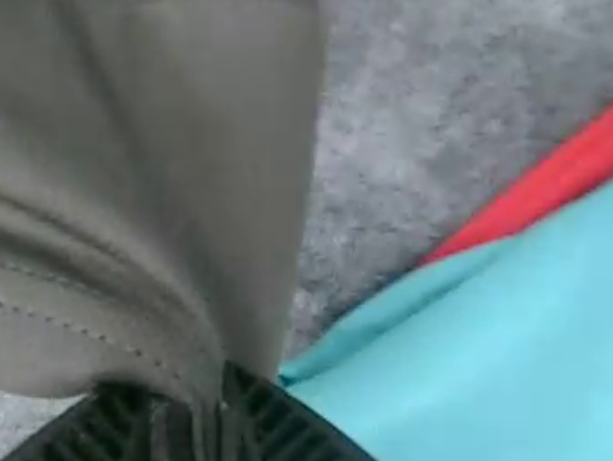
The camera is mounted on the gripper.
| the point at (189, 29) depth (from camera) | 0.190 m |
| depth reading for the point at (282, 73) | 0.195 m |
| camera-to-point at (432, 22) distance | 0.215 m |
| true distance the point at (432, 22) to the point at (349, 60) | 0.023 m |
| depth to the point at (229, 19) | 0.191 m |
| depth reading for the point at (590, 338) | 0.205 m |
| lens-to-point at (314, 71) distance | 0.205 m |
| the point at (349, 60) distance from lens | 0.217 m |
